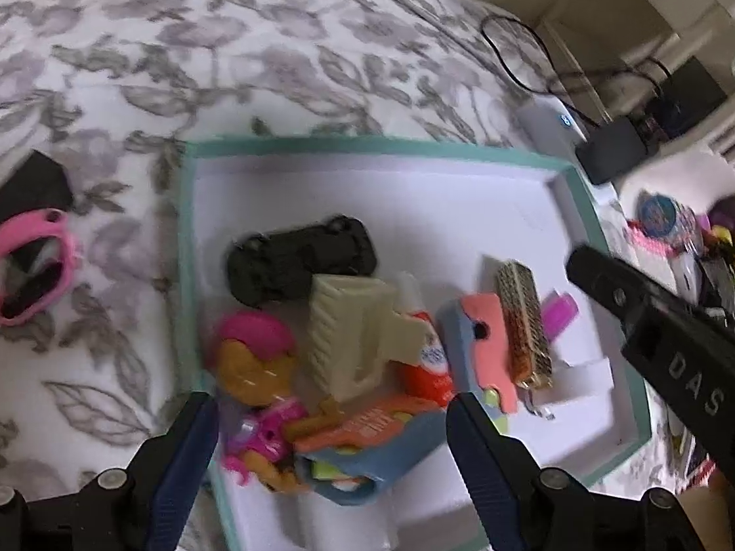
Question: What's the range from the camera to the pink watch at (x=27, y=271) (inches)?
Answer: Approximately 6.8 in.

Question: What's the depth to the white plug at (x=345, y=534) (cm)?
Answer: About 15.6 cm from the camera.

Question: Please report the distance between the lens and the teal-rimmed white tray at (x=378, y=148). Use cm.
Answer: Depth: 23.0 cm.

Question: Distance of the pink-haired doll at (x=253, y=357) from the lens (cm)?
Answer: Somewhere near 15.8 cm.

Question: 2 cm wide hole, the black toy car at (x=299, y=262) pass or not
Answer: no

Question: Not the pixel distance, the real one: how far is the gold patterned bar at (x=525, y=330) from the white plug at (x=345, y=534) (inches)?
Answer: The distance is about 5.8 in.

